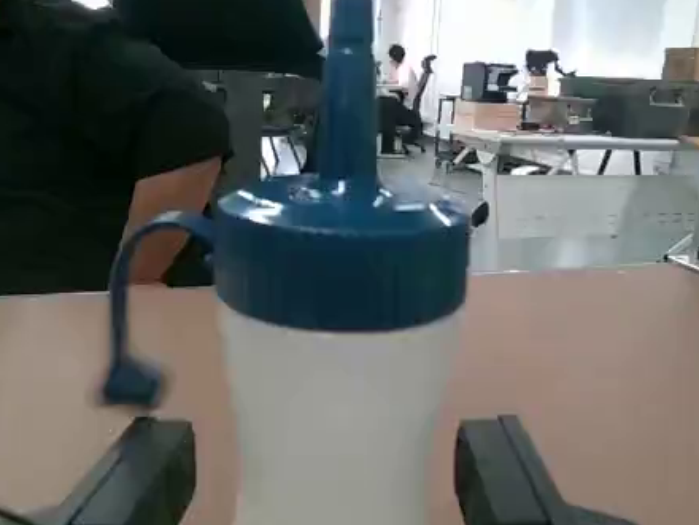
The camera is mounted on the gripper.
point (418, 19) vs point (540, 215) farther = Point (418, 19)
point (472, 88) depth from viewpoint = 2.4 metres
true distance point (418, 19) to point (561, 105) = 3.7 metres
